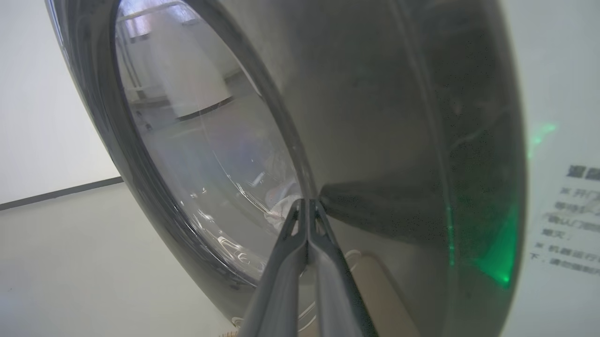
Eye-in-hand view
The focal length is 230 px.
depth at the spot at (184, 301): 24 in.
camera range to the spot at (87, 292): 26 in.
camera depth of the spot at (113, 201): 44 in.
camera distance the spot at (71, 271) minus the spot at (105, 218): -10 in.
